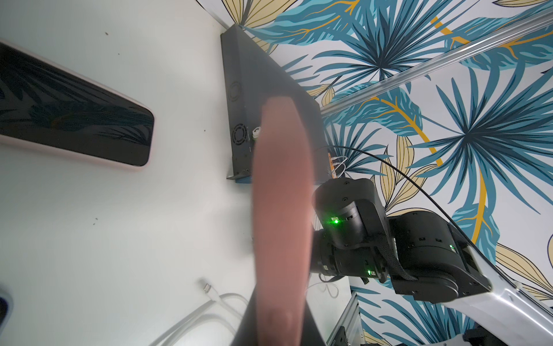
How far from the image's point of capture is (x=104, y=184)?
196 mm

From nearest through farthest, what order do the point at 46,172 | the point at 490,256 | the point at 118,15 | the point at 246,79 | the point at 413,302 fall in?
the point at 46,172 → the point at 118,15 → the point at 246,79 → the point at 490,256 → the point at 413,302

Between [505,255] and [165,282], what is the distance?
0.869 metres

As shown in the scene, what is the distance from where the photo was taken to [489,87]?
24.07 inches

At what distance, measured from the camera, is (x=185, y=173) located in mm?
273

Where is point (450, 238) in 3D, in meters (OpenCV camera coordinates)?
(0.204, 0.073, 0.226)

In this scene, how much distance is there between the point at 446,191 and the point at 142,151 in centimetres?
84.1

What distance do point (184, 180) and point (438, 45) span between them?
0.837 metres

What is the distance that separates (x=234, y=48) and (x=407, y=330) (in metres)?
0.970

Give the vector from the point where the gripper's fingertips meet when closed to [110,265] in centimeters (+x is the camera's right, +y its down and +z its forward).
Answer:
(-16.1, 3.4, 9.1)

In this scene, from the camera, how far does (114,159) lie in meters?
0.201

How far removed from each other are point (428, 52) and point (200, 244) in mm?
861

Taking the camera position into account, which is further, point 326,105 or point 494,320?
point 326,105

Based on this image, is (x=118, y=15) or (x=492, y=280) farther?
(x=118, y=15)

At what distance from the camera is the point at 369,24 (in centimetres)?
50.8

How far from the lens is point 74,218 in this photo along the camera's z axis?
0.568 ft

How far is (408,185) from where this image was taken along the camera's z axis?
0.707 metres

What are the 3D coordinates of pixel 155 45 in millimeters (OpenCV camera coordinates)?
(-171, -168, 273)

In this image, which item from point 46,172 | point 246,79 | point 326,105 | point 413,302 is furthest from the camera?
point 326,105

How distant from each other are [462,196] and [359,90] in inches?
19.67

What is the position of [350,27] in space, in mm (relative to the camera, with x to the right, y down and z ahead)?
(197, -355, 508)

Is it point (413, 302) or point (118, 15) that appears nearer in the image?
point (118, 15)

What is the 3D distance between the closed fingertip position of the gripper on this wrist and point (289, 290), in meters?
0.040

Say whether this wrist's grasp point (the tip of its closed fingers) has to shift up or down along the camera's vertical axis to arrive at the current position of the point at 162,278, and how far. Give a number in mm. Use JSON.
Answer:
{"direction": "down", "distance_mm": 63}

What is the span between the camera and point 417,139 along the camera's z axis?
70.4cm

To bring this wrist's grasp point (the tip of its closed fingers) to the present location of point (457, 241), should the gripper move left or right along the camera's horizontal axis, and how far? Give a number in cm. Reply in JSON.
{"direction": "right", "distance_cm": 21.6}

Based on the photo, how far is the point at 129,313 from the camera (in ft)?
0.626
